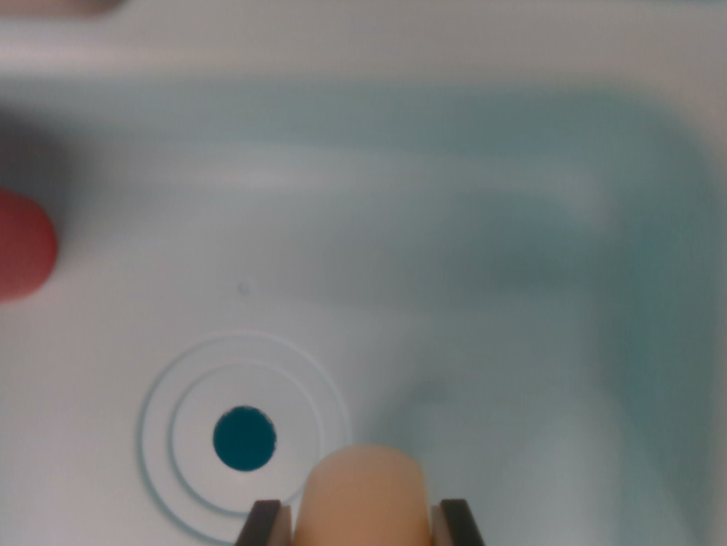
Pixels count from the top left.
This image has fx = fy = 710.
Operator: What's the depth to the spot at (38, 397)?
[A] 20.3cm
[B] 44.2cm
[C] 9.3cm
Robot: A
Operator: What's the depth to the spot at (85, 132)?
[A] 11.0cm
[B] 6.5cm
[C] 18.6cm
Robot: C
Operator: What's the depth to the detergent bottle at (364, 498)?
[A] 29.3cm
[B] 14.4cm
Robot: B
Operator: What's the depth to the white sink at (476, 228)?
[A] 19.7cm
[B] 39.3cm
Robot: A
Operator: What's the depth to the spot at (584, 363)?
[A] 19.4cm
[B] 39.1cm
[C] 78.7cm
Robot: A
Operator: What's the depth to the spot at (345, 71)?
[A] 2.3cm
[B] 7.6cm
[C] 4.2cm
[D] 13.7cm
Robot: D
